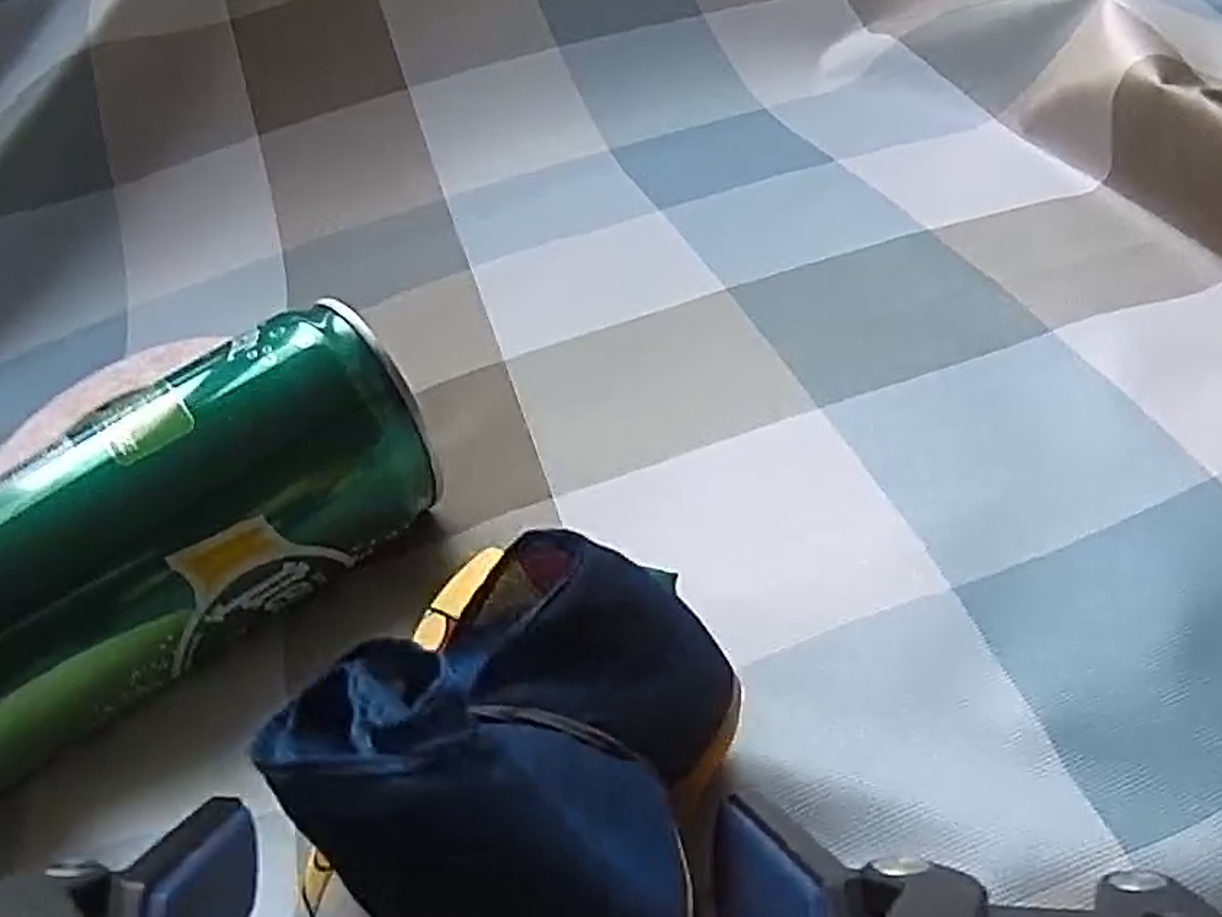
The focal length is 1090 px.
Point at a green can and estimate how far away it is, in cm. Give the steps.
Location: (191, 510)
Edge pixels: (35, 458), (174, 680)
Span in the image = √((174 - 35)² + (680 - 458)²) = 262 px
Physical span ≈ 5.2 cm
Depth = focal length · physical span / span in the image = 1090 · 5.2 / 262 = 21.6 cm
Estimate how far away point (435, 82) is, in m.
0.40
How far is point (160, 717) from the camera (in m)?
0.21
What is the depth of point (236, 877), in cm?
13.0
